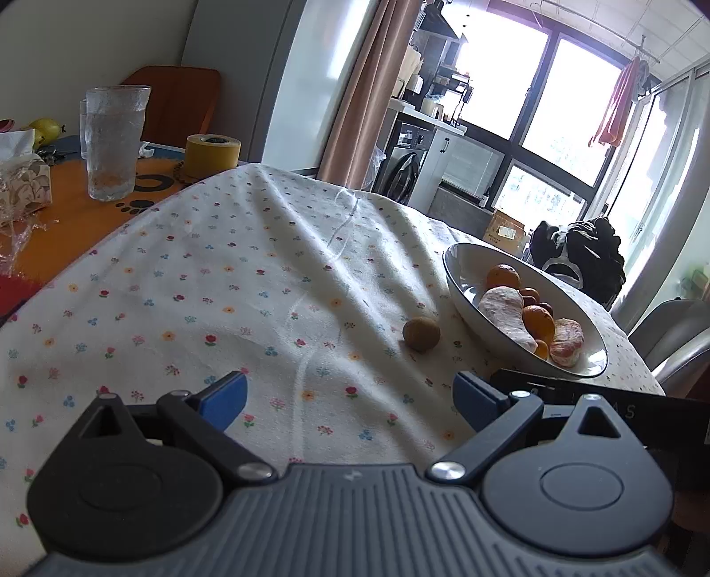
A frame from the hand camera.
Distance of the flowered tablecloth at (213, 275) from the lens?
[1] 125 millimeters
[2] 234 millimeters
2

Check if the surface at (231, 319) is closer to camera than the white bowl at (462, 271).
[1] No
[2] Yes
2

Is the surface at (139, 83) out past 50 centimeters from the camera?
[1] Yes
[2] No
1

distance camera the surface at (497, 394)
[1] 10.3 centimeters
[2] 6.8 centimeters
1

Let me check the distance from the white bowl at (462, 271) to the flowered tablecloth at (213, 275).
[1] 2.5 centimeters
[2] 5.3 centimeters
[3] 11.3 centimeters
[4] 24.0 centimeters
4

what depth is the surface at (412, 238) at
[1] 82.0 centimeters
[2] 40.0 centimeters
2

